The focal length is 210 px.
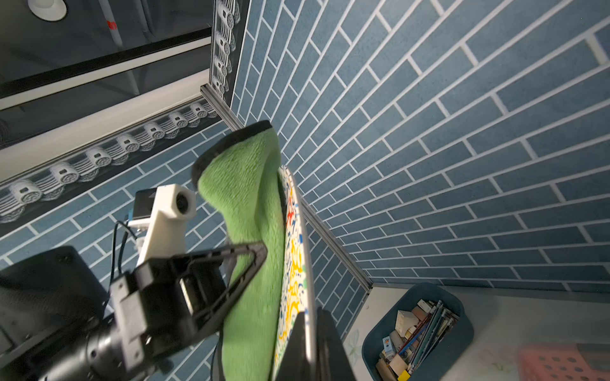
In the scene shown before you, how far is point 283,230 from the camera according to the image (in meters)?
0.18

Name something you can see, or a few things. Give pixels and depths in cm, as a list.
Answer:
- cloth (251,230): 18.0 cm

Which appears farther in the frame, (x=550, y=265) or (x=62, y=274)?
(x=550, y=265)

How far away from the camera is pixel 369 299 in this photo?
76.4cm

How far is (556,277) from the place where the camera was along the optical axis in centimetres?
41.3

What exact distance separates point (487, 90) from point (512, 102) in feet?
0.12

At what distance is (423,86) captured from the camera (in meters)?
0.37

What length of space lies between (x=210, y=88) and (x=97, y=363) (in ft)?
2.55

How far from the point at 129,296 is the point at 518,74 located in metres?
0.50

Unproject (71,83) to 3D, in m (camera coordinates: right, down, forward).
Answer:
(-1.392, -0.624, 1.260)

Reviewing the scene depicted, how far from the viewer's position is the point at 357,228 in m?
0.72

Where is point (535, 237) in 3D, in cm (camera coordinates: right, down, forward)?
(42.3, 6.8, 39.6)

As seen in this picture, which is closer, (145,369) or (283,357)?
(283,357)

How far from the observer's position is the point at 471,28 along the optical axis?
0.29m

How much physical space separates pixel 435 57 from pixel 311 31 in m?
0.24

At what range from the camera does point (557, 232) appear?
370 mm

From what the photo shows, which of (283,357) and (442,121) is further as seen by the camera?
(442,121)

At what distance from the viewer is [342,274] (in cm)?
82.3
